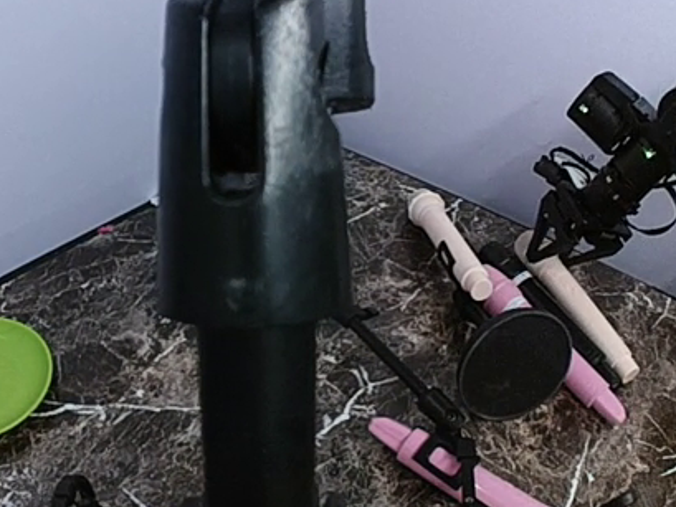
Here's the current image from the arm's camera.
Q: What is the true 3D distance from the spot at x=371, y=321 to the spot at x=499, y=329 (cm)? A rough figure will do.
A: About 16 cm.
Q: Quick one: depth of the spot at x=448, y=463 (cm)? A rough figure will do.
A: About 42 cm.
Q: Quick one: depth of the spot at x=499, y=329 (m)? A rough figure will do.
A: 0.47 m, roughly.
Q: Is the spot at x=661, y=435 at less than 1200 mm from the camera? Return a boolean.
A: true
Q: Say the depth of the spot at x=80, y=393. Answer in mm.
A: Looks like 461 mm.
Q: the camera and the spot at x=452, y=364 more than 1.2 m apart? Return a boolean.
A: false
